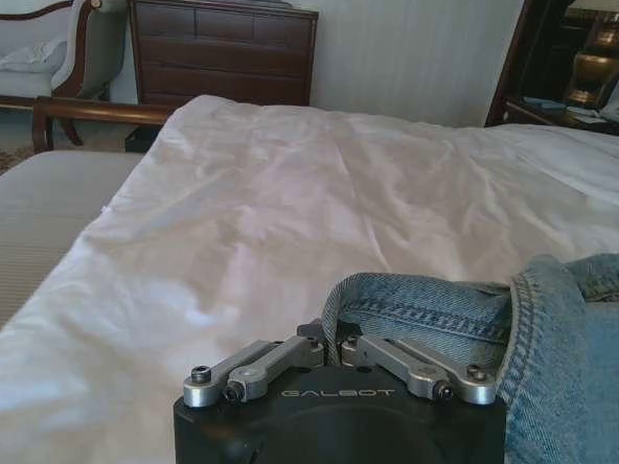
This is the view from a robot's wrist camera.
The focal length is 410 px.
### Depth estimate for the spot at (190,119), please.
44.5 in

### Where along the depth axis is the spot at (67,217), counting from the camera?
37.9 in

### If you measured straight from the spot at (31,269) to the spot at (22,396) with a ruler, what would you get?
20.7 in

